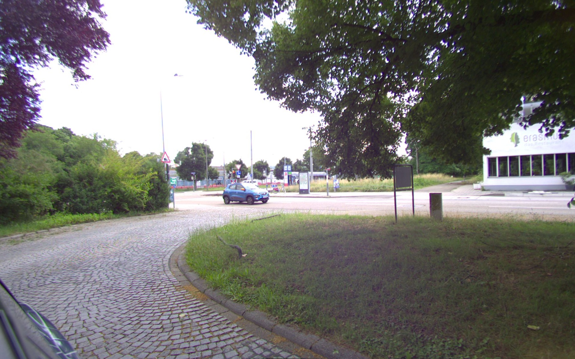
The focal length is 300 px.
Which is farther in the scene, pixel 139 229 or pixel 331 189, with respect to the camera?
pixel 331 189

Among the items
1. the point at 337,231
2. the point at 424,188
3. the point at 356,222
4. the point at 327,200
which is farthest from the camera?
the point at 424,188

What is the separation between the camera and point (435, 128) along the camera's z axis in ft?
25.7

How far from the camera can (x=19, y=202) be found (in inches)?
454

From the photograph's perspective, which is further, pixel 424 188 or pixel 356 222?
pixel 424 188

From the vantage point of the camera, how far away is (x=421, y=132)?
7948 mm

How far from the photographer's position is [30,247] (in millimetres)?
8729

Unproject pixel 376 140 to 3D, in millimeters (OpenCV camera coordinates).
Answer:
(2848, -1137, 9102)

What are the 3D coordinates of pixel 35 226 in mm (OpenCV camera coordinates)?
(-9543, 1796, 11538)

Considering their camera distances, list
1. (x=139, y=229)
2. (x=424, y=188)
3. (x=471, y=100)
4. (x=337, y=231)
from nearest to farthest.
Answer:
(x=471, y=100), (x=337, y=231), (x=139, y=229), (x=424, y=188)

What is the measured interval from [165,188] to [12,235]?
7.80 metres

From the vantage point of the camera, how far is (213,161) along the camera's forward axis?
245 ft

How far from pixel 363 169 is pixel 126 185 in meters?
12.9

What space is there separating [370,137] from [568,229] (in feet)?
16.9

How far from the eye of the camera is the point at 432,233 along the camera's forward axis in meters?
7.23

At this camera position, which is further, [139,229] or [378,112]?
[139,229]

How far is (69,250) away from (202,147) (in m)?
69.2

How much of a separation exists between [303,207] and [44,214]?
13.4 m

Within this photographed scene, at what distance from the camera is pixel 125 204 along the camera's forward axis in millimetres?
15908

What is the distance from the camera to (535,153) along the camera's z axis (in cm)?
2121

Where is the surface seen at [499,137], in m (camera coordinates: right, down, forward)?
(6.45, -1.19, 8.91)

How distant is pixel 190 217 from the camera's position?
16266 millimetres

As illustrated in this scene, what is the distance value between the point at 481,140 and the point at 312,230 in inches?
196
